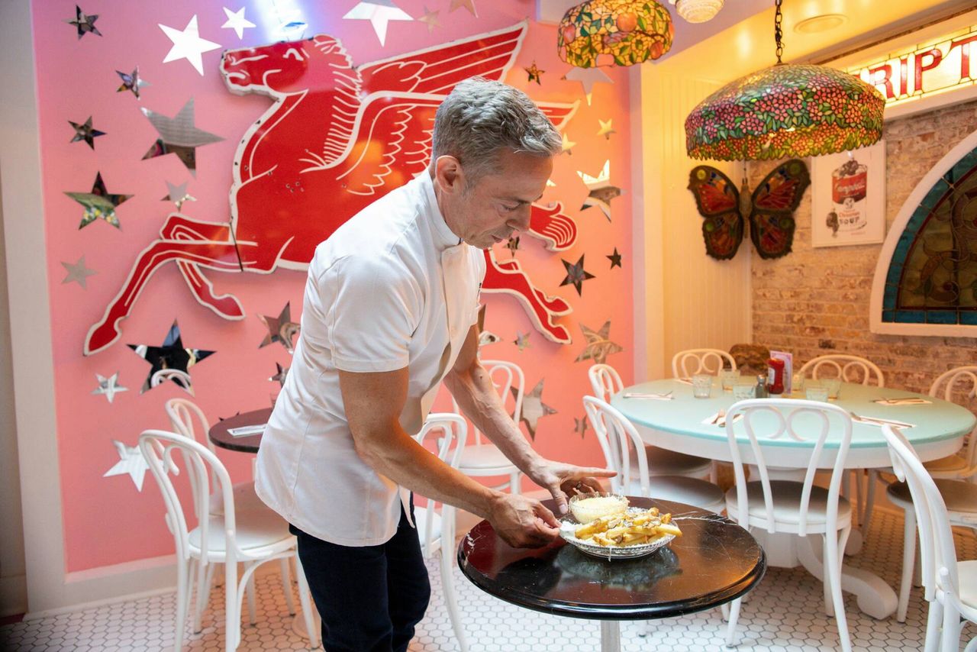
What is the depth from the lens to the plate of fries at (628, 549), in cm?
126.2
